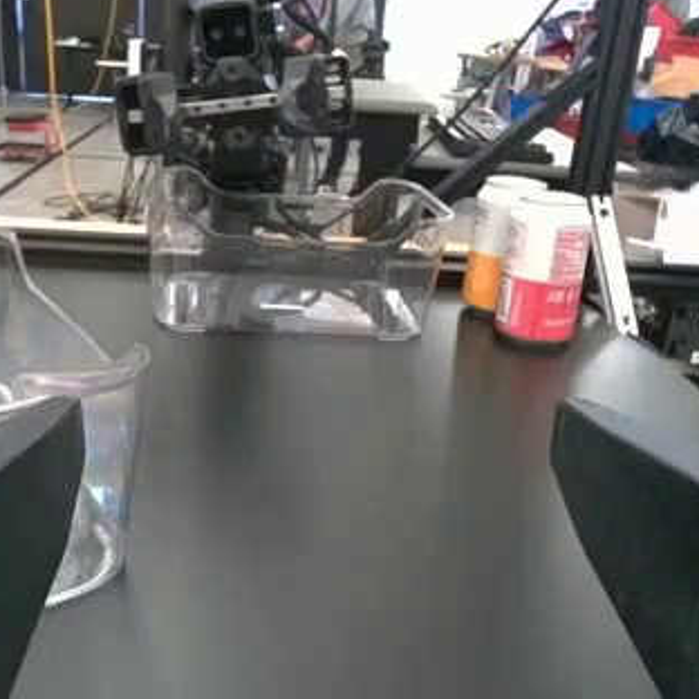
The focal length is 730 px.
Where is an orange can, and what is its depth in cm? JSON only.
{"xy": [507, 187], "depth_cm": 67.2}
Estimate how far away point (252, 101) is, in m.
0.562
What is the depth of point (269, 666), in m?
0.296
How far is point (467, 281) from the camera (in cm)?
70.8
